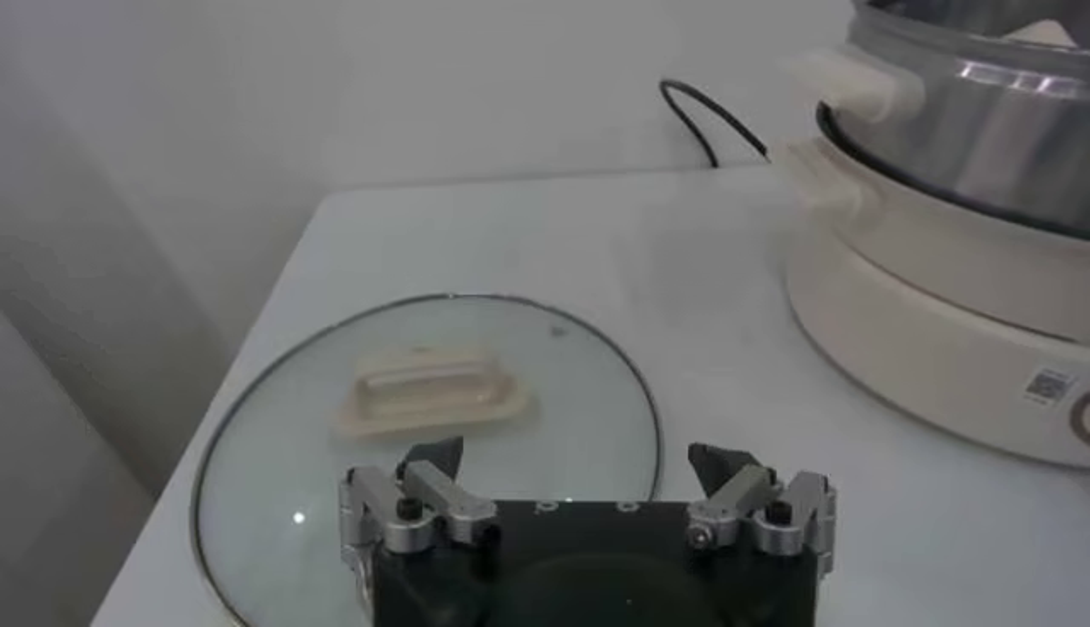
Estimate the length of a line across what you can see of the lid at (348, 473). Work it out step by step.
Real span ≈ 28.7 cm
Endpoints: (192, 542), (622, 354)
Span in the image = √((622 - 192)² + (542 - 354)²) = 469 px
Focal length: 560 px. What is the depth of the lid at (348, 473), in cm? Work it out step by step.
Depth = focal length · real span / span in the image = 560 · 28.7 / 469 = 34.3 cm
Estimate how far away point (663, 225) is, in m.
0.566
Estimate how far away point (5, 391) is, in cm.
55.3
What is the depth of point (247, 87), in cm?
56.9
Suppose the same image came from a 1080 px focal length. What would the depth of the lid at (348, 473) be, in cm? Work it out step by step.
Depth = focal length · real span / span in the image = 1080 · 28.7 / 469 = 66.1 cm
